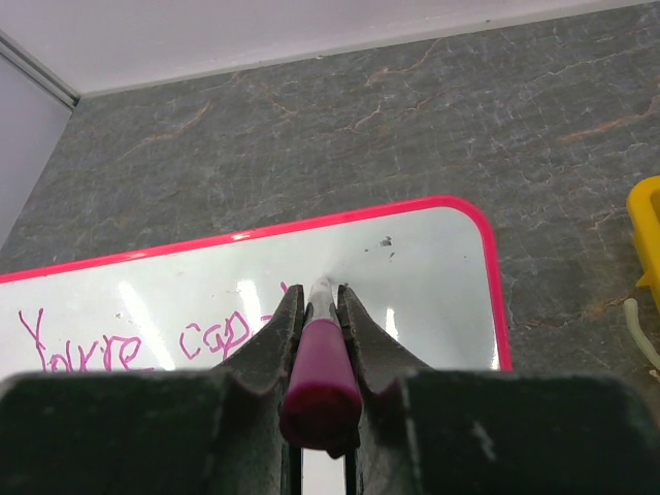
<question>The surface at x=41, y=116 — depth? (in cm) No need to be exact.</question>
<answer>78</answer>
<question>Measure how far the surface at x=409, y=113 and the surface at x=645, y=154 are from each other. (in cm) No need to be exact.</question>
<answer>23</answer>
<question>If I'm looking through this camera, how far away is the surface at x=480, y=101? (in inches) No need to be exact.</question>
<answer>17</answer>
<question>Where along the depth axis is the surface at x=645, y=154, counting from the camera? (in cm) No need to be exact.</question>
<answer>35</answer>
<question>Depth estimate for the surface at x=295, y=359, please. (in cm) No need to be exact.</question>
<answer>9</answer>
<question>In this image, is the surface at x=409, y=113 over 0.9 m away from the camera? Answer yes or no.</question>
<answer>No</answer>
